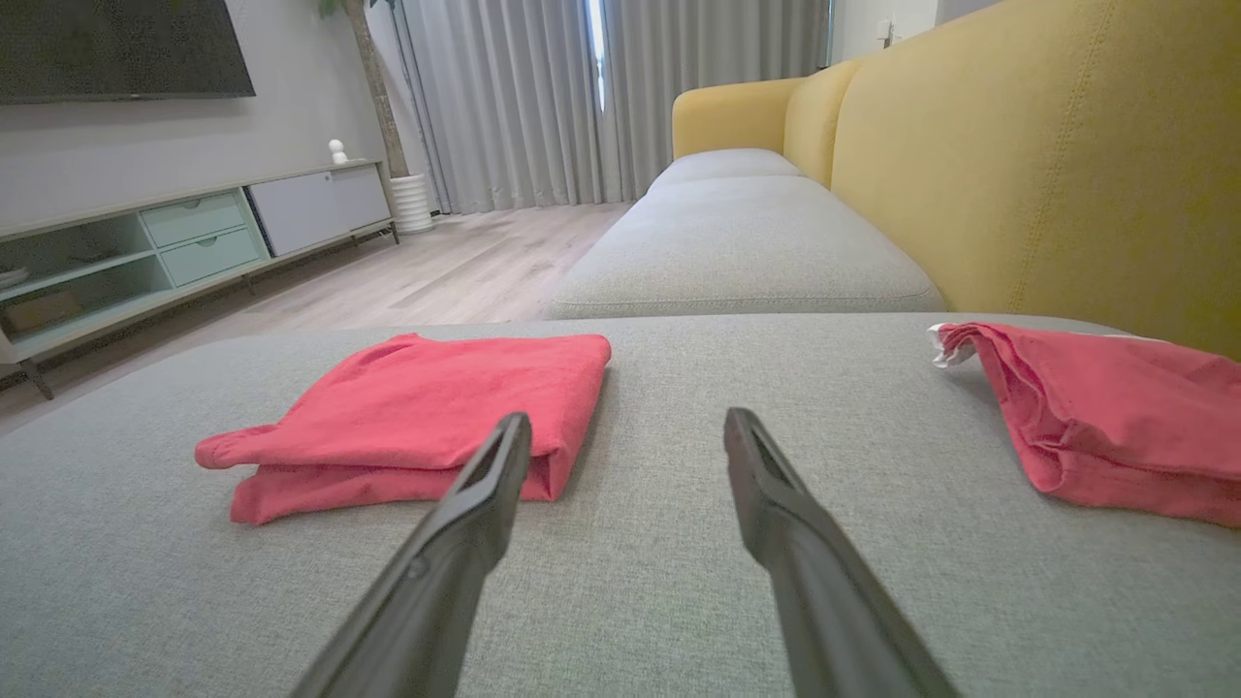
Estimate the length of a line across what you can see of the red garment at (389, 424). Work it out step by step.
True size ~ 22.2 cm
Opposite edges: (203, 440), (594, 407)
Apparent size = sqrt((594 - 203)**2 + (440 - 407)**2) = 392 px
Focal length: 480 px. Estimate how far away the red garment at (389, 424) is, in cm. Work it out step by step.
Distance from the camera = focal length * true size / apparent size = 480 * 22.2 / 392 = 27.2 cm
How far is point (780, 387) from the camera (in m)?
0.315
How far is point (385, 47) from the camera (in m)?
3.238
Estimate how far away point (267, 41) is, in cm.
236.6
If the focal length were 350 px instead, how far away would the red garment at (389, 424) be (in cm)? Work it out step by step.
Distance from the camera = focal length * true size / apparent size = 350 * 22.2 / 392 = 19.8 cm
